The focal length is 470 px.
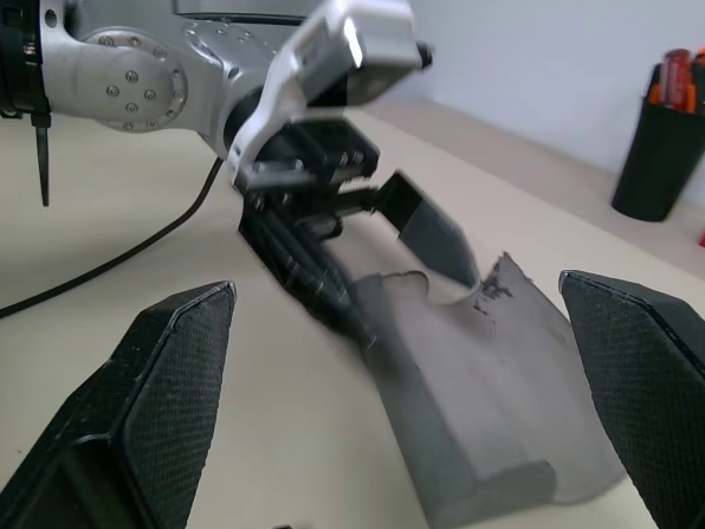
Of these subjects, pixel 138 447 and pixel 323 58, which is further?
pixel 323 58

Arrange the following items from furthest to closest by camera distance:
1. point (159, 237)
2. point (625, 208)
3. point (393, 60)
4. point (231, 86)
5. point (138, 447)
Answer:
point (625, 208) > point (159, 237) > point (231, 86) > point (393, 60) > point (138, 447)

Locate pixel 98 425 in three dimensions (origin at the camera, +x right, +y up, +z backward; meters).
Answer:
(-0.031, -0.020, -0.057)

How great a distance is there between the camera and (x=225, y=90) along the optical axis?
241mm

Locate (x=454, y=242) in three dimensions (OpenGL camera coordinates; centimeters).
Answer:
(5.4, 1.2, -24.8)

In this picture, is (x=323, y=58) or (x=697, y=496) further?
(x=323, y=58)

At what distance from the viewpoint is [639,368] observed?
0.243ft

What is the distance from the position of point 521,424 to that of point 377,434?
77 mm

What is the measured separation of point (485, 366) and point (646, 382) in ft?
0.690

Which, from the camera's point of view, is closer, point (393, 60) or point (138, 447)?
point (138, 447)

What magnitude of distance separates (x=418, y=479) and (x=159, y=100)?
0.742 ft

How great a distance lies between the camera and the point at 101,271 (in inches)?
12.87

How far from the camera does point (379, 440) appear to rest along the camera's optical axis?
228mm

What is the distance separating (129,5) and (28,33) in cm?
4.6

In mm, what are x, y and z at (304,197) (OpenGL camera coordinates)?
(-23, 33, -230)

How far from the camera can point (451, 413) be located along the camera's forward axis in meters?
0.246

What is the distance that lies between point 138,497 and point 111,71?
0.224 metres

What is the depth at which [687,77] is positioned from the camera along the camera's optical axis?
0.451 metres

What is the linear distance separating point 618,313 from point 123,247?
0.351 m

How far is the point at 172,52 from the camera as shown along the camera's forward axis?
22.8 cm

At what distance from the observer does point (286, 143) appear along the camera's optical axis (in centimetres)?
22.2

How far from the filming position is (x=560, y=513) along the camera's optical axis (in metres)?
0.201

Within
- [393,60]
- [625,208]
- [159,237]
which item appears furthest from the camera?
[625,208]
